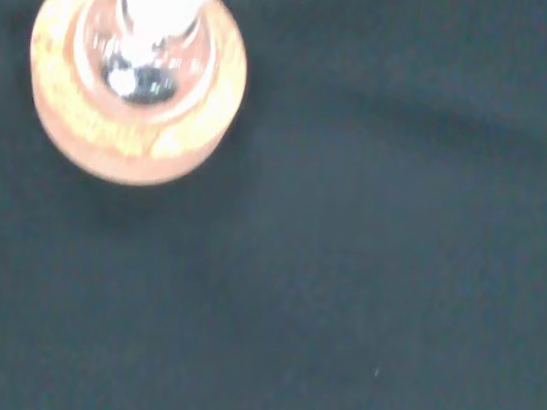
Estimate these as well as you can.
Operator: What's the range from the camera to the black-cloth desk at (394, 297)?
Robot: Around 31.6 cm
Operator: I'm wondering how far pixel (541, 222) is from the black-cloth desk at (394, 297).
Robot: Around 8.5 cm
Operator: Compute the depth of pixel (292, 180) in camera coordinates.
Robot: Around 31.6 cm
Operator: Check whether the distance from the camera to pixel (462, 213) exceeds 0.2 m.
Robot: Yes
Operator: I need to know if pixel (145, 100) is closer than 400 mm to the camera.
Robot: Yes
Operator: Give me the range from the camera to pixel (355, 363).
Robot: Around 30.3 cm
